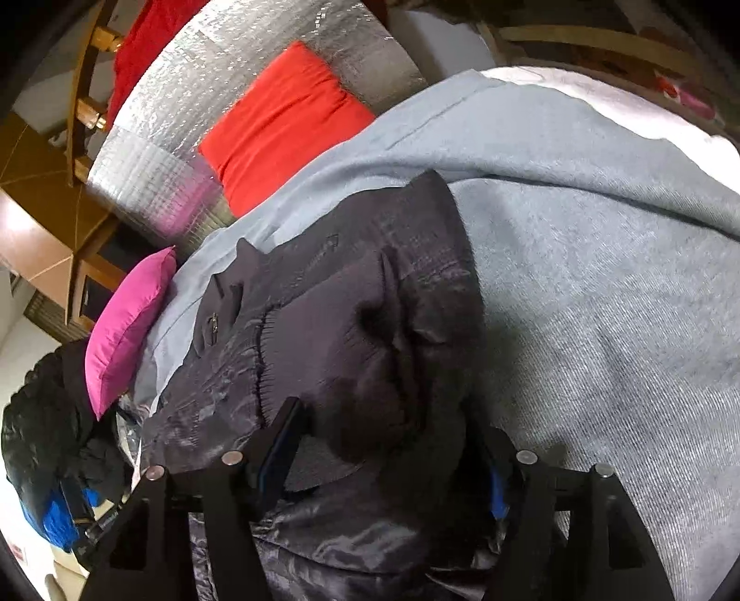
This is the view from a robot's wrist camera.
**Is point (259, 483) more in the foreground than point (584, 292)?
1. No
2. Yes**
2. Yes

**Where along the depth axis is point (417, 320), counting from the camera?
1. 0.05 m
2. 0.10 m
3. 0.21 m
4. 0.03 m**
2. 0.10 m

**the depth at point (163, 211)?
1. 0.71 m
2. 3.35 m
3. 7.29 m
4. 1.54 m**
1. 0.71 m

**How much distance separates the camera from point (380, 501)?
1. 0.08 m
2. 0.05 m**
1. 0.08 m

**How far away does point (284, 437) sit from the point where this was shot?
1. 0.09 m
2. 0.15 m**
1. 0.09 m

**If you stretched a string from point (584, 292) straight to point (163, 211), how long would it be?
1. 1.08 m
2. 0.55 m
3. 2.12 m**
1. 1.08 m

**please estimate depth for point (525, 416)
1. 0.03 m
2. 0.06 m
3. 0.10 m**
3. 0.10 m

